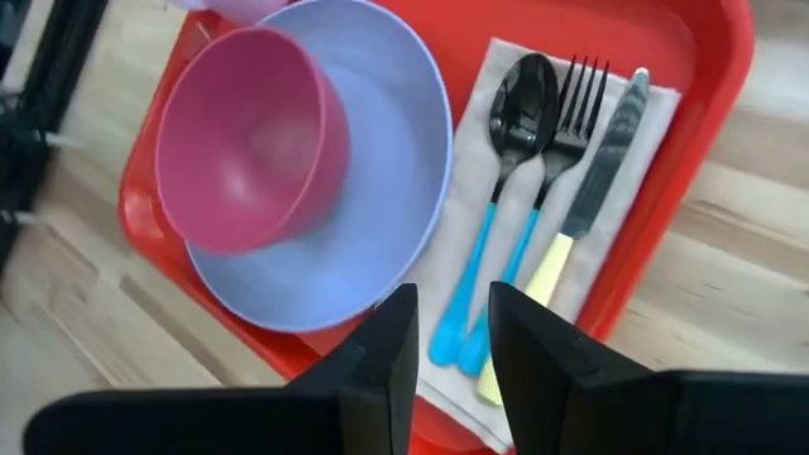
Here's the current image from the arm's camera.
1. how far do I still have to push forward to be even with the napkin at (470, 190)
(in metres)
0.174m more.
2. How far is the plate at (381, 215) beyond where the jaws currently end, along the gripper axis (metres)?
0.194m or so.
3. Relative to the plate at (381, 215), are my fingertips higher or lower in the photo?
The fingertips are lower in the photo.
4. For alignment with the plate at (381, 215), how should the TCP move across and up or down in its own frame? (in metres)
You'd move 0.032m left and 0.042m down.
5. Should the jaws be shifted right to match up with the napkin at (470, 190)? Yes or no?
yes
